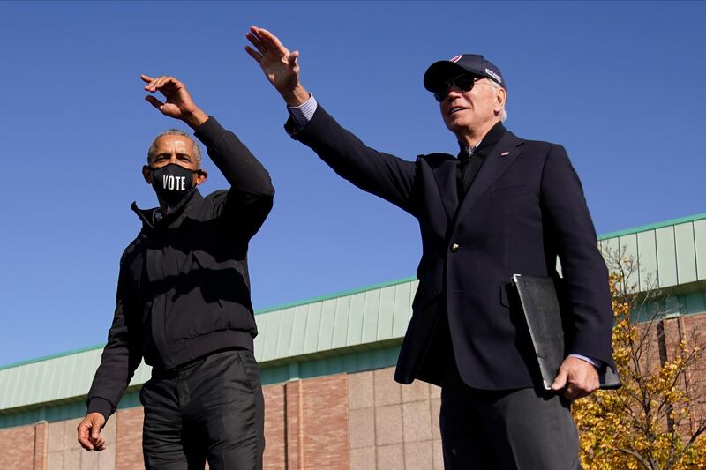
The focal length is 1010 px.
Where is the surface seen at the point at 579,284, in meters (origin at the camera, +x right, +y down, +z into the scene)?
(0.89, 0.19, 4.00)

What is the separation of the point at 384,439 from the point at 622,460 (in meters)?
10.2

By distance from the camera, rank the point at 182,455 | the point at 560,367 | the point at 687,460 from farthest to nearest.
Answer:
1. the point at 687,460
2. the point at 182,455
3. the point at 560,367

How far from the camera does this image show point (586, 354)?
386cm

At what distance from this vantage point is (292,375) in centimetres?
3119

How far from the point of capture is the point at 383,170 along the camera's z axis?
4.63m

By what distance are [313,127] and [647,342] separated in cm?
2124

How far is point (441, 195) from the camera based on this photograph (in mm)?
4457

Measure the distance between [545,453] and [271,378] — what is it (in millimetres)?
28473

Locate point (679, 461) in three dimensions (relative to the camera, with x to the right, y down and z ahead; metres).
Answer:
(6.31, 4.38, 19.58)

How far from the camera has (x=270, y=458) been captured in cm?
3108

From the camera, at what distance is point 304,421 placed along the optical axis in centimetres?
3061

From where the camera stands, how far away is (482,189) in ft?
14.1

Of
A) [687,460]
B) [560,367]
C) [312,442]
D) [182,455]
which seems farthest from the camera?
[312,442]

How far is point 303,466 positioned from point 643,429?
12774 mm

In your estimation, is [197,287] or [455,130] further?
[197,287]

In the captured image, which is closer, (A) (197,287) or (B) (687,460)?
(A) (197,287)

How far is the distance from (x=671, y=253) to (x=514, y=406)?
870 inches

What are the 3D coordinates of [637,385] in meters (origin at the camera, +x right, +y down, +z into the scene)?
(6.22, 3.30, 22.16)

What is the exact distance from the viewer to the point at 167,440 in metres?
5.35

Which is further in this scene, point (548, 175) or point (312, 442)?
point (312, 442)

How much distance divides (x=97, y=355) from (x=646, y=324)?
1944 cm

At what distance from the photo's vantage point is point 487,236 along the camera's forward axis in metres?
4.18
